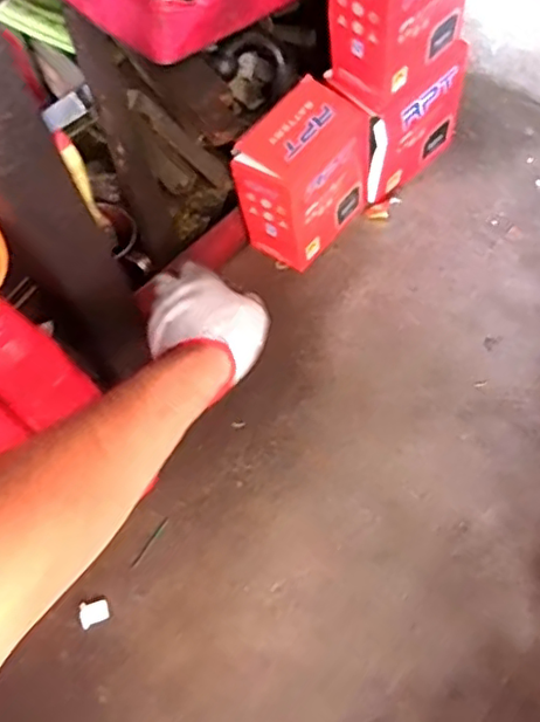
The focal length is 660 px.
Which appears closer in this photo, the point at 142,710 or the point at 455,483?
the point at 142,710

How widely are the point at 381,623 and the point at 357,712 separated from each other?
0.073 meters

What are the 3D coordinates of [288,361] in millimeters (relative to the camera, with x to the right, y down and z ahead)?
(20, 0, 706)

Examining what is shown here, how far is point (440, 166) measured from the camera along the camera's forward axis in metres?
0.825

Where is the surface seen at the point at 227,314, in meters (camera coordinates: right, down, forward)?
(-0.031, -0.035, 0.495)

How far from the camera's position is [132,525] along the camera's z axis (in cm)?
63.7

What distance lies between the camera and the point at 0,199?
0.418 meters

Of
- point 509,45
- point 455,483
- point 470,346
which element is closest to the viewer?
point 455,483

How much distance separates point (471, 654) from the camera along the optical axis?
1.795 feet

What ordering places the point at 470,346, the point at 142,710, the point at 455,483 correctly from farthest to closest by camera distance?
the point at 470,346 → the point at 455,483 → the point at 142,710

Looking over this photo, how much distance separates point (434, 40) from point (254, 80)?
0.239 metres

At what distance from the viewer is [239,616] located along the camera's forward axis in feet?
1.923

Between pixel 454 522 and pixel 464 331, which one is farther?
pixel 464 331

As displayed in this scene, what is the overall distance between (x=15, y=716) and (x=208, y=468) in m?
0.264

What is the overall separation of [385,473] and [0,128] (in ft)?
1.432

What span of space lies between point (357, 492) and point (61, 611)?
0.290 meters

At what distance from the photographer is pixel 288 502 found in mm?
630

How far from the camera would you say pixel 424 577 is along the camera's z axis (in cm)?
58.1

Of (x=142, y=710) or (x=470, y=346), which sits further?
(x=470, y=346)

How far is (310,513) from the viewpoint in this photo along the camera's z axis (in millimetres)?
622

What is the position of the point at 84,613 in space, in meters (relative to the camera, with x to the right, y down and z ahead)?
(-0.165, 0.227, 0.598)

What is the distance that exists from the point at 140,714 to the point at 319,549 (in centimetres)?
20.4

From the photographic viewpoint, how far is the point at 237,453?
0.661 metres
